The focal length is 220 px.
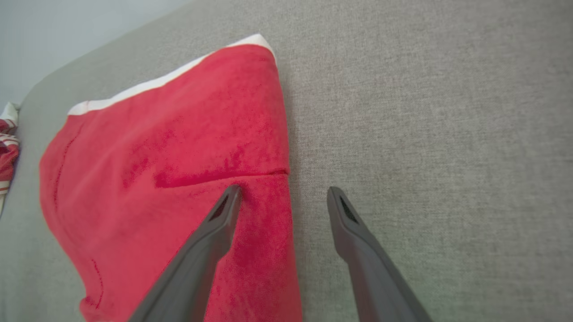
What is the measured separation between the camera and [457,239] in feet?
0.34

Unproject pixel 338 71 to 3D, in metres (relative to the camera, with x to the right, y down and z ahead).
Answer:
(0.037, -0.062, 0.153)

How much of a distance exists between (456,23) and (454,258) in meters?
0.14

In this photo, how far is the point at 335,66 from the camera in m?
0.16

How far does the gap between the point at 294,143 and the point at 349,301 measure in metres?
0.09

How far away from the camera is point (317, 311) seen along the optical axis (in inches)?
4.47

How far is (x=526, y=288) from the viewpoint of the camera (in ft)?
0.29

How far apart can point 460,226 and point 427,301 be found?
0.04 m

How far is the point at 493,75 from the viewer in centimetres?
11.9

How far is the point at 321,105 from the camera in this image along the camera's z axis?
148 millimetres

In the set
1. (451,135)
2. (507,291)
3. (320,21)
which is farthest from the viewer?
(320,21)

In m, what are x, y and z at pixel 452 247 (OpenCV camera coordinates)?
(0.079, 0.041, 0.102)

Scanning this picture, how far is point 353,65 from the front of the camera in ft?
0.49

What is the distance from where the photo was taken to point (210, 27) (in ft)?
0.71

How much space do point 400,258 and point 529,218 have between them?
0.06m

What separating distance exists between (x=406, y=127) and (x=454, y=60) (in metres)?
0.05

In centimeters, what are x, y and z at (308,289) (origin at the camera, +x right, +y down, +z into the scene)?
(1.3, 6.9, 11.7)

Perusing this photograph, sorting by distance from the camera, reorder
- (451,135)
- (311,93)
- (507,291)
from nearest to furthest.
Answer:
(507,291)
(451,135)
(311,93)

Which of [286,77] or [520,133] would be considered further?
[286,77]

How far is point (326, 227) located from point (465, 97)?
0.11 metres

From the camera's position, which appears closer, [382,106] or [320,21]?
[382,106]

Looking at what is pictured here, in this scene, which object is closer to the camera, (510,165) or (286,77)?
(510,165)

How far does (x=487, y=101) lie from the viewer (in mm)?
116
